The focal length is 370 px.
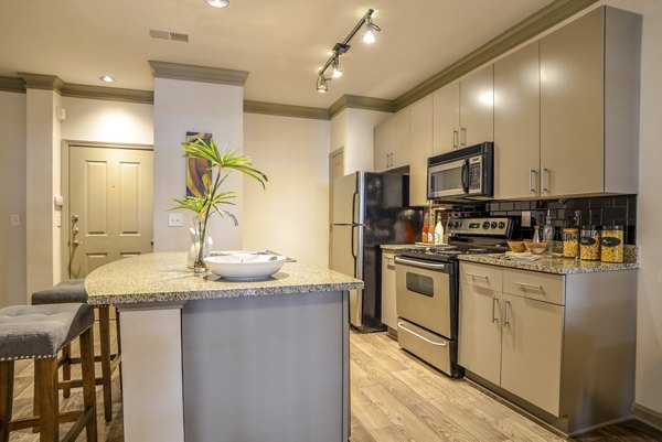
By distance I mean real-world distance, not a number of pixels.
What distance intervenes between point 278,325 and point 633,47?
96.6 inches

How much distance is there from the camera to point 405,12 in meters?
2.58

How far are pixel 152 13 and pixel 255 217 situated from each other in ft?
8.16

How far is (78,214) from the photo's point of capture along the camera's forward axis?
409 centimetres

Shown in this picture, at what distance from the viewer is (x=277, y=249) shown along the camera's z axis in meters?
4.76

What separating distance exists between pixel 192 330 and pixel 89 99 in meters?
3.84

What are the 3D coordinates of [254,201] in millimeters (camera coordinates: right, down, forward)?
(-967, -250, 4637)

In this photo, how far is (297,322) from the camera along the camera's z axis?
1536mm

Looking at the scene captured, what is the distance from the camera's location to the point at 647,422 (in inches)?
81.0

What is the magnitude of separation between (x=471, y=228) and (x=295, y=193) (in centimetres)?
234

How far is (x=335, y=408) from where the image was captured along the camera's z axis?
62.6 inches

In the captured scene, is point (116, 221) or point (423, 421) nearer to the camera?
point (423, 421)

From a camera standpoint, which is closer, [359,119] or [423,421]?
[423,421]

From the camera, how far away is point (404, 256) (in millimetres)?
3219

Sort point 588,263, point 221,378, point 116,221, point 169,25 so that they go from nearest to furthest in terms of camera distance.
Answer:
point 221,378 → point 588,263 → point 169,25 → point 116,221

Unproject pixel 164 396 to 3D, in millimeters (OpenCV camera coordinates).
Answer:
(-600, 634, 1330)

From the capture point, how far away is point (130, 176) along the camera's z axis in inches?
167

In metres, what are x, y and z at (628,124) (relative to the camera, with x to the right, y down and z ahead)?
(1.68, -0.55, 2.07)

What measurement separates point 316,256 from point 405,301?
6.17 feet

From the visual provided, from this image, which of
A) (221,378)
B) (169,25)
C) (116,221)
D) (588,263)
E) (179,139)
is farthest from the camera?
(116,221)

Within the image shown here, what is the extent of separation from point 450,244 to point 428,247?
29 centimetres

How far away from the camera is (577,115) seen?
212 centimetres

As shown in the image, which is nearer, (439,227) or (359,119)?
(439,227)
